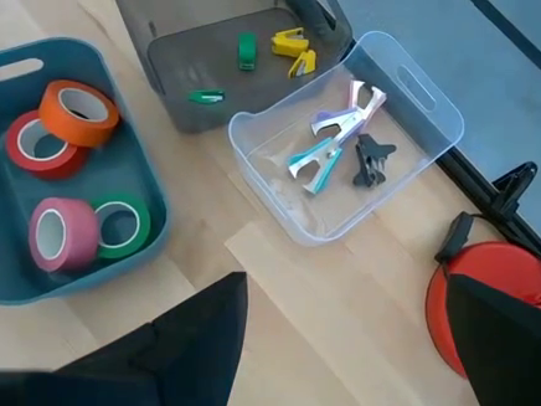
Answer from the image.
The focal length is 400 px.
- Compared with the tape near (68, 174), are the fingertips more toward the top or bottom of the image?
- bottom
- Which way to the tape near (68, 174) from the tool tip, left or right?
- left
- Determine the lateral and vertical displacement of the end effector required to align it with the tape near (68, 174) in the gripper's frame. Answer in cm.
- 24.4 centimeters left; 3.6 centimeters down
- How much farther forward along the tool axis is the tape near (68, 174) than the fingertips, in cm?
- 27.6 centimeters
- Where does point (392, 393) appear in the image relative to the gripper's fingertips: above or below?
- below
